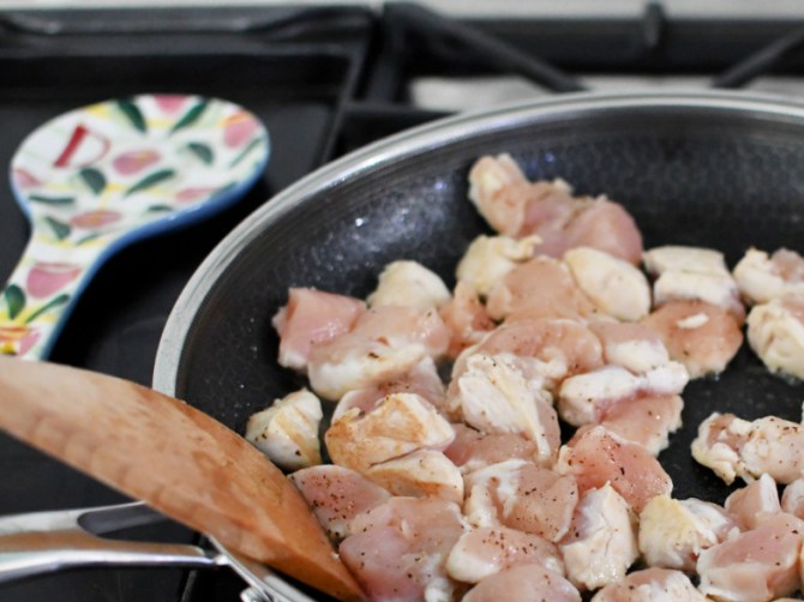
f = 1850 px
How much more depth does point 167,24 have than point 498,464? Roughly 212 mm farther from the camera.
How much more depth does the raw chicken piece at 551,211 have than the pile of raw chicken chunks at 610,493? Roughly 93 mm farther from the camera.
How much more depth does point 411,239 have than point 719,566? Roughly 110 mm farther from the camera.
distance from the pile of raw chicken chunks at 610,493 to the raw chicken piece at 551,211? Roughly 129 mm.
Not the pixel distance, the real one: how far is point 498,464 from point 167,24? Somewhere around 307 mm.
